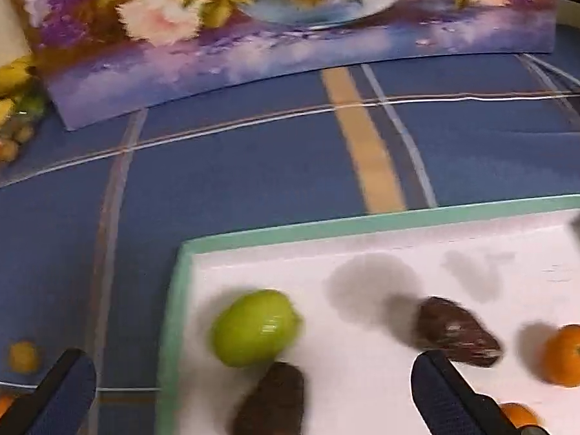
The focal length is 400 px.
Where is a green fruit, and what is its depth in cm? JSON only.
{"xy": [258, 324], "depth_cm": 19.8}
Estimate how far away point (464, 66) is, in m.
0.337
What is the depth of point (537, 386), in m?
0.170
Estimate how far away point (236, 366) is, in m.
0.205
